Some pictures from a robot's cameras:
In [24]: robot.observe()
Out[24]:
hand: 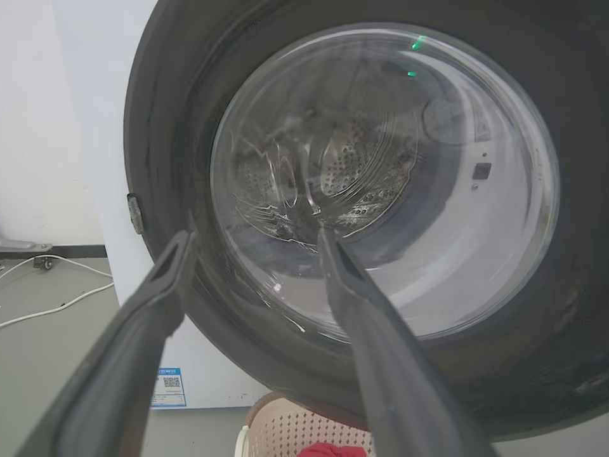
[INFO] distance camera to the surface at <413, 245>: 49 cm
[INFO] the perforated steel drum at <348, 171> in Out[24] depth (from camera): 46 cm
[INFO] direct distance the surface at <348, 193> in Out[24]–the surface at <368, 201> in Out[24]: 3 cm
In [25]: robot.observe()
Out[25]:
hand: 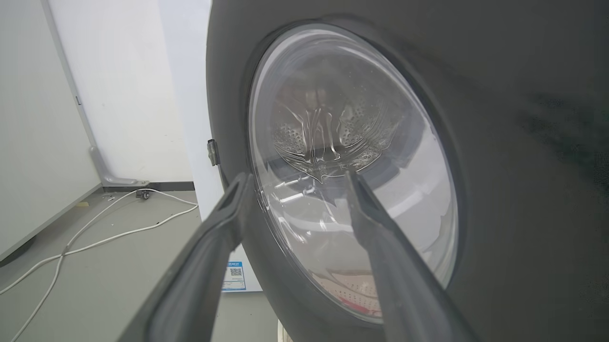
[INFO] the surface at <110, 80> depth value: 94 cm
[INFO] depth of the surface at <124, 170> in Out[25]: 113 cm
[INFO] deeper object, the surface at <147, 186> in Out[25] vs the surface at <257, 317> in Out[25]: the surface at <147, 186> in Out[25]
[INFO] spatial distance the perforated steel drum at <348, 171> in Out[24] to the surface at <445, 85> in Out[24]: 16 cm
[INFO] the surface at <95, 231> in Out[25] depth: 92 cm
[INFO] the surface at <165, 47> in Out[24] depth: 28 cm
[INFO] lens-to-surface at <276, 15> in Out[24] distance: 29 cm
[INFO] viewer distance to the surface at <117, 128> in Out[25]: 103 cm
